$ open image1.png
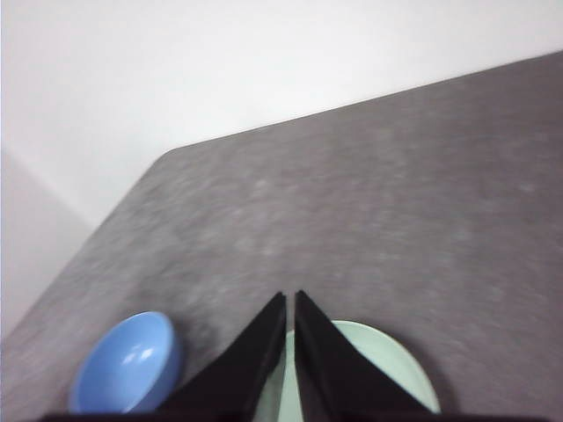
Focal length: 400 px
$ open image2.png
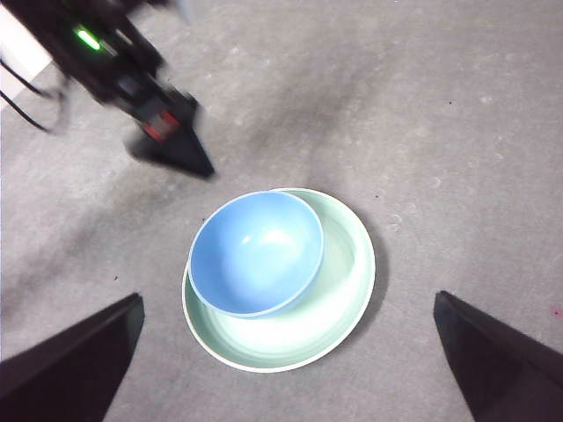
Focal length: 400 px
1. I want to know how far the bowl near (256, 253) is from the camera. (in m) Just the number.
0.441
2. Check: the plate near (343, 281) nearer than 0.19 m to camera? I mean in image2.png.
No.
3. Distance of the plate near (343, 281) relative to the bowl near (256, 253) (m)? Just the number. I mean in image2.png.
0.103
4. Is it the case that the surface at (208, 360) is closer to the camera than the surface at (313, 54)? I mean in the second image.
Yes.
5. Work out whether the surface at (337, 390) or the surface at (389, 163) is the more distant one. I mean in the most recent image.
surface at (389, 163)
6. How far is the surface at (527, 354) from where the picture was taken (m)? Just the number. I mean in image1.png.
0.316
